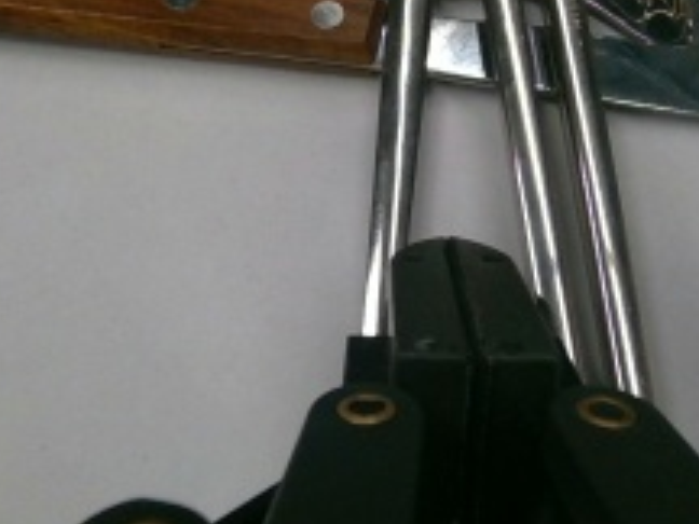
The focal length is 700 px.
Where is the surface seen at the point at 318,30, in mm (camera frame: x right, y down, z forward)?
(-5, -40, 122)

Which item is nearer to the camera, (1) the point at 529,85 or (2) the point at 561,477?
(2) the point at 561,477

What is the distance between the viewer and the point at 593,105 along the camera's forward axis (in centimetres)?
11.7

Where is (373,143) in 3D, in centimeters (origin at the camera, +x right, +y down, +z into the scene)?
(0.4, -2.1, 12.3)

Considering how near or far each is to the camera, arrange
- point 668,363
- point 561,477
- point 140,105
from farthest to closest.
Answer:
point 140,105, point 668,363, point 561,477

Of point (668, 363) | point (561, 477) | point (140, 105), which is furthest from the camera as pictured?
point (140, 105)

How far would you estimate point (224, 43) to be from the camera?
0.125m

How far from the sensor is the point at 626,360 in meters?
0.104

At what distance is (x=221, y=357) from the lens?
11.2 centimetres

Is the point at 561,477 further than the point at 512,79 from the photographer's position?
No

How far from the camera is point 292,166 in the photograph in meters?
0.123

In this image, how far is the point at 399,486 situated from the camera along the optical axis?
0.058 meters

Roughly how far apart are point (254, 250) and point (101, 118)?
41mm

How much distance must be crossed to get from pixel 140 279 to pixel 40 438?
1.12 inches

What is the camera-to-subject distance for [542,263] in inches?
4.37

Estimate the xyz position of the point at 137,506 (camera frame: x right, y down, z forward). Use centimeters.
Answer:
(-1.8, 2.0, 6.0)

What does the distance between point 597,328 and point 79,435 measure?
8.1 centimetres

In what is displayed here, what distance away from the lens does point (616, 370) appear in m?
0.104

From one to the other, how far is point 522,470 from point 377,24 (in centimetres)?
8.2

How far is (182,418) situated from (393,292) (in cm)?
4.4

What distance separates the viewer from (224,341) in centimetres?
11.2

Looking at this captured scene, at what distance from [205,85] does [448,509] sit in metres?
0.090
